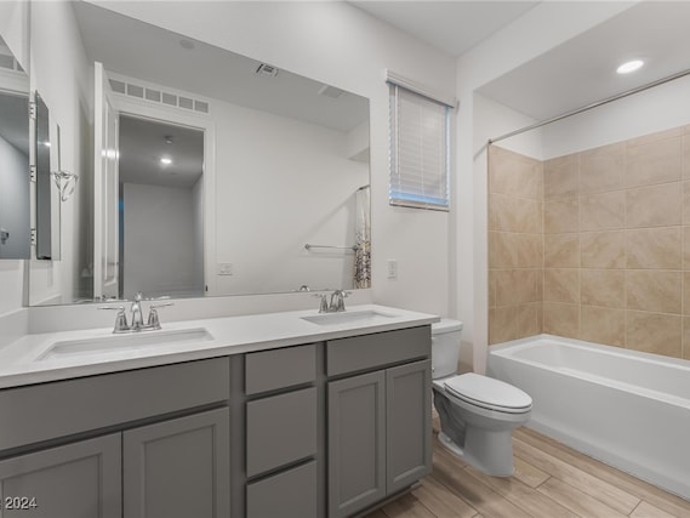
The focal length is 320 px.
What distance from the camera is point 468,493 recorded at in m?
1.59

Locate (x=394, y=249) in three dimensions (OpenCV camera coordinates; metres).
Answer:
(0.34, -0.07, 2.19)

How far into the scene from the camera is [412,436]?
1.52 m

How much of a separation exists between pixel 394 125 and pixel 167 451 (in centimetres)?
211

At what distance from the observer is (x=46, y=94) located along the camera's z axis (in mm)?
1311

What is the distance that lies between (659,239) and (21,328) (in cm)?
356

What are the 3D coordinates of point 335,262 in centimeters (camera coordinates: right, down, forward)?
(-5, 2, 197)

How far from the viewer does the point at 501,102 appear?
257 cm

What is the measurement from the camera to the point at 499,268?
253 centimetres

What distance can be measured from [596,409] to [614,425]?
0.10m

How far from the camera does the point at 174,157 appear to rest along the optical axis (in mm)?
1548

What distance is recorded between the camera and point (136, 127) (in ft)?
4.86

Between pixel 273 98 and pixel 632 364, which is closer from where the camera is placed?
pixel 273 98

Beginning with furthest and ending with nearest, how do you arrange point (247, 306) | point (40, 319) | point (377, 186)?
point (377, 186), point (247, 306), point (40, 319)

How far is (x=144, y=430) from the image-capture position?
0.95 m

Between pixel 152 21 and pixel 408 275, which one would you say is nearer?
pixel 152 21

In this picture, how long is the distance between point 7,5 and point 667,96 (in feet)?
11.7

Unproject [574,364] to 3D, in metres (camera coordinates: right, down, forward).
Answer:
(1.89, 0.86, 2.59)

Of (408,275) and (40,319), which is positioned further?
(408,275)

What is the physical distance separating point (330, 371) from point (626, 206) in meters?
2.61

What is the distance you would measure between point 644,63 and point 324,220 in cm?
229

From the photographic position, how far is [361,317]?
1828mm

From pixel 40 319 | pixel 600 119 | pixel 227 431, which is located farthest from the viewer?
pixel 600 119
